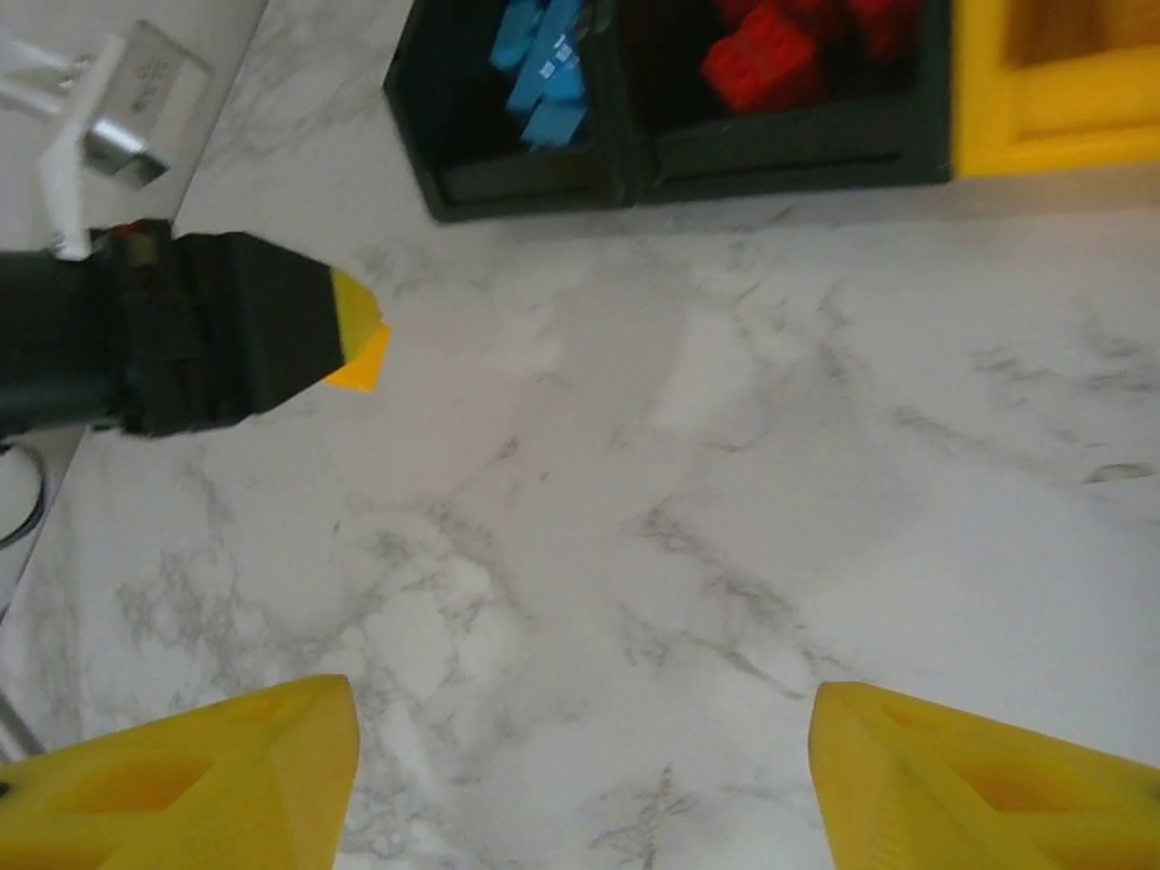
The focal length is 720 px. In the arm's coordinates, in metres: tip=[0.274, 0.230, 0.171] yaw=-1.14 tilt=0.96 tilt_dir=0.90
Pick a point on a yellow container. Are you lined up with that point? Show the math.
Yellow container: pixel (1057, 77)
Going straight down, the gripper lands at: (866, 729)
Offset right in the image ~ 0.087 m
Offset up in the image ~ 0.165 m
Image right, in the arm's axes = (cos(yaw), sin(yaw)) = (cos(-1.14), sin(-1.14)) = (0.418, -0.909)
Image up, in the arm's axes = (-sin(yaw), cos(yaw)) = (0.909, 0.418)
Move = offset right * image right + offset up * image up = 0.087 * (0.418, -0.909) + 0.165 * (0.909, 0.418) = (0.186, -0.010) m
Target = tip + move = (0.274, 0.230) + (0.186, -0.010) = (0.460, 0.220) m
Distance to move = sqrt(0.186**2 + (-0.010)**2) = 0.186 m
Lined up (within 0.02 m)? 0.186 >= 0.02, so no
